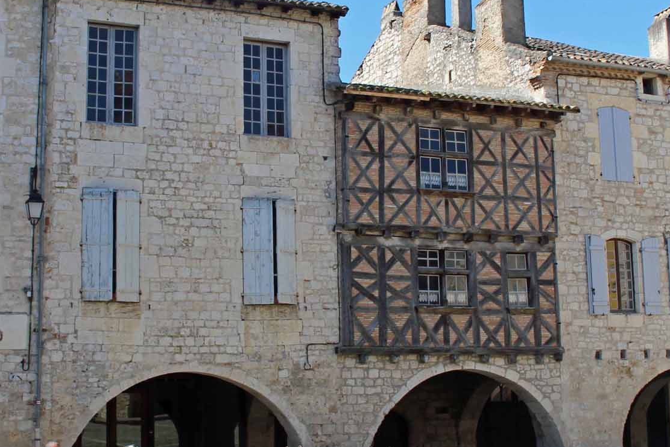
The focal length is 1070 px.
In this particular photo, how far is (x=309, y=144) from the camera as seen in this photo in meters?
17.1

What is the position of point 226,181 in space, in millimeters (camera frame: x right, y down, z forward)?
(-1679, -653, 16483)

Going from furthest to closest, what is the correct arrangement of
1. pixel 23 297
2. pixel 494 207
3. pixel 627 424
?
pixel 627 424 > pixel 494 207 > pixel 23 297

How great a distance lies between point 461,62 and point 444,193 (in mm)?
5297

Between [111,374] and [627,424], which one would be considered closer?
[111,374]

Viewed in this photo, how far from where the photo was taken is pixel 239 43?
16.9m

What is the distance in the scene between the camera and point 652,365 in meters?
19.5

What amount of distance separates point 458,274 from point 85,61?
695 centimetres

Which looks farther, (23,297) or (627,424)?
(627,424)

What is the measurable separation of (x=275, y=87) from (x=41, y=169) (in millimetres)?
4030

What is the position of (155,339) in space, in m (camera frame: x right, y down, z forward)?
(-2.65, 1.71, 15.71)

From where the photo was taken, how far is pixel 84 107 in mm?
15864

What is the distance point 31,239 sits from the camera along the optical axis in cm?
1530

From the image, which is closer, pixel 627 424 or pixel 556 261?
pixel 556 261

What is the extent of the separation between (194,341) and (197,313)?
0.41 m

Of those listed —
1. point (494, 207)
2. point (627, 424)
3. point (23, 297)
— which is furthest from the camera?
point (627, 424)

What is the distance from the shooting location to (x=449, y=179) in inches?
714

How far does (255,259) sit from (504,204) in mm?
4638

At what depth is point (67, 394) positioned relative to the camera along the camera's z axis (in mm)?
15132

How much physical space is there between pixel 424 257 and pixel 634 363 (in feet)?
14.8

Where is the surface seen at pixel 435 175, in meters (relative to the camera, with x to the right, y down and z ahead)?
(1.67, -0.81, 18.02)

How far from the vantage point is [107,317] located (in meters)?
15.5

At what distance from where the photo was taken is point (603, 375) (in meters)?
18.9
